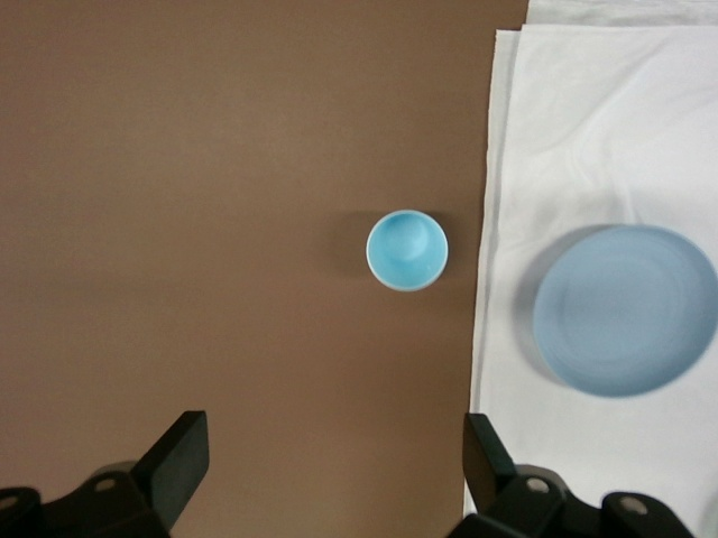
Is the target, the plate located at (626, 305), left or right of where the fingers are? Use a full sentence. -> From the hand's current position, the plate located at (626, 305) is to the right.
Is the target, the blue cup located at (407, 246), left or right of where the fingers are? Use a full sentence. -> From the hand's current position, the blue cup located at (407, 246) is to the right.
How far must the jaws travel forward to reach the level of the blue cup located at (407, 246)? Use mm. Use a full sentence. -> Counting only the direction the gripper points, the blue cup located at (407, 246) is ahead of the jaw tips by 319 mm.
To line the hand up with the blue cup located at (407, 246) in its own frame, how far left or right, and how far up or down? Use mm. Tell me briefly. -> You'd move 59 mm to the right and 65 mm up.
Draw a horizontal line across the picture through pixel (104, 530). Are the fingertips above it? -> Yes.
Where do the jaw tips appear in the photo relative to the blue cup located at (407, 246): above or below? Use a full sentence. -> In the photo, the jaw tips are below the blue cup located at (407, 246).
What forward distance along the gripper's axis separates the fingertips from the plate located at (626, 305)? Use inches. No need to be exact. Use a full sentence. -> The gripper's remaining advance to be level with the plate located at (626, 305) is 13 in.
